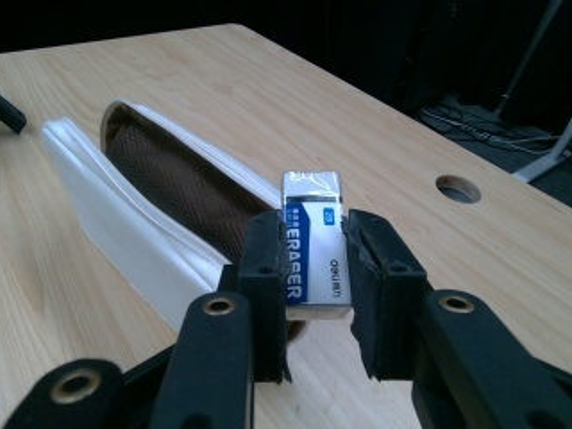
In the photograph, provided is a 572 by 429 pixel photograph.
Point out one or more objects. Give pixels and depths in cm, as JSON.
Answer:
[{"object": "white eraser", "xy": [313, 243], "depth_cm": 10.4}, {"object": "pencil case", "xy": [147, 204], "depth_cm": 19.4}]

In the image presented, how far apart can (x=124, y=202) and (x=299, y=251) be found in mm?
134

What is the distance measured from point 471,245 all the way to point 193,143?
0.27 m

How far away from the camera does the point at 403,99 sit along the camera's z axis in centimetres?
179.2

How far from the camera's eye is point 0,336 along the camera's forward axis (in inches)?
9.59

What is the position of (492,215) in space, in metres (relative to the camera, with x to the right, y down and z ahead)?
(0.211, 0.001, 0.397)

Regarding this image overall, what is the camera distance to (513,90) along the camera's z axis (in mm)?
1963

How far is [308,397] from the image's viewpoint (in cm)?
24.1

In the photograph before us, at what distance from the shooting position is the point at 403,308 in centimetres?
7.3

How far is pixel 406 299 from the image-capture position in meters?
0.07

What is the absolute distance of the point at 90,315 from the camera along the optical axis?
26.2 centimetres

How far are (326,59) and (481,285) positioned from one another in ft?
5.44

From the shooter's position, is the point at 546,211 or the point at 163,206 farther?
the point at 546,211

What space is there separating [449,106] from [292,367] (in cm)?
216.3

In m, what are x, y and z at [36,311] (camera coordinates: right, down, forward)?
(-0.169, 0.066, 0.259)

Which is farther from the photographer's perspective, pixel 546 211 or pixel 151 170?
pixel 546 211

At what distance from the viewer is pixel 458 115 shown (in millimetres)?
2038

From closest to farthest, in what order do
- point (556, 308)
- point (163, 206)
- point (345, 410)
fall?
point (345, 410) → point (163, 206) → point (556, 308)
